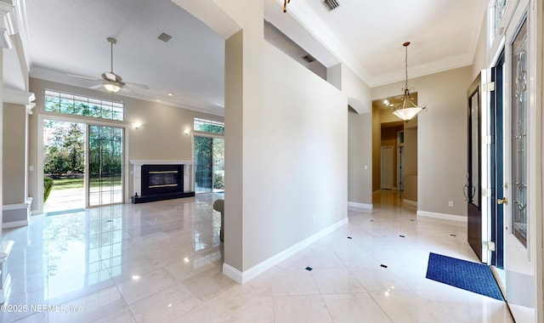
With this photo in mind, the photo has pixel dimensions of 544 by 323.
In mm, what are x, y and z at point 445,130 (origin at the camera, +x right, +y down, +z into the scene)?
(4040, -721, 4926)

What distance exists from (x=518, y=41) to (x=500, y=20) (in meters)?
0.73

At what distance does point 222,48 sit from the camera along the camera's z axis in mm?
4168

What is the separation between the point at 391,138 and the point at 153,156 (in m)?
10.2

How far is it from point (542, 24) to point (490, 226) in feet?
7.81

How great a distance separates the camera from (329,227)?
157 inches

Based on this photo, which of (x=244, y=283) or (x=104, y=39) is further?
(x=104, y=39)

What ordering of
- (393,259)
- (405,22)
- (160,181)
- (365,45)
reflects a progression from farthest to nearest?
1. (160,181)
2. (365,45)
3. (405,22)
4. (393,259)

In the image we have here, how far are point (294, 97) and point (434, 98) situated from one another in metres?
4.11

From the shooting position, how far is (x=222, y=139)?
30.7 feet

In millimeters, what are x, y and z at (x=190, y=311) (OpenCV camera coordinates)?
(-716, 1323, 1869)

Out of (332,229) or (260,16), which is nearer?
(260,16)

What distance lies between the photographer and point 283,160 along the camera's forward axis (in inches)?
114

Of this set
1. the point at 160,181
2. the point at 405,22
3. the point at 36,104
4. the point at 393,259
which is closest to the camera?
the point at 393,259

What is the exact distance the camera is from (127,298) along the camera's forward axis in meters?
2.05

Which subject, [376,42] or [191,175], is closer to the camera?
[376,42]

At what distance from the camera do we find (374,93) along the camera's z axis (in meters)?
5.95

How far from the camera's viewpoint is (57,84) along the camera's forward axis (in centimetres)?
545

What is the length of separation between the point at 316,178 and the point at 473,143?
7.74 ft

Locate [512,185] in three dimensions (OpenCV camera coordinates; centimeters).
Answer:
(211, 21, 185)

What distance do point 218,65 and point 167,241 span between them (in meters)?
3.84

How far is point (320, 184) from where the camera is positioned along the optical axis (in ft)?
12.3

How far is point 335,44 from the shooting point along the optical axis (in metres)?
4.10
